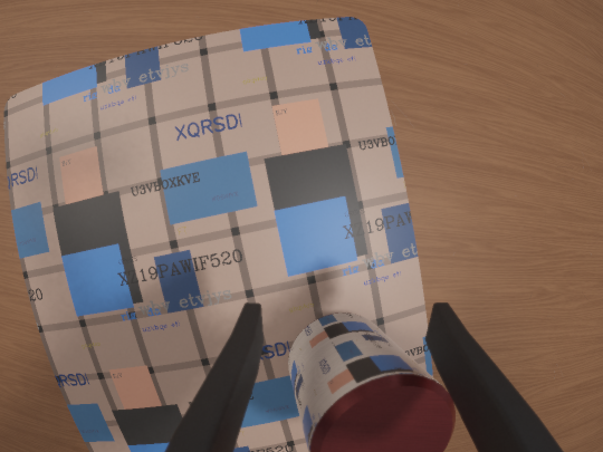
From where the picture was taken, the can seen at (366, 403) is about 13.6 cm away.
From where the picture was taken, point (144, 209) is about 22.6 cm away.
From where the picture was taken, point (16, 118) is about 20.8 cm away.
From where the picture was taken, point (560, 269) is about 27.5 cm away.
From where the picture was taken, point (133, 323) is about 22.8 cm away.
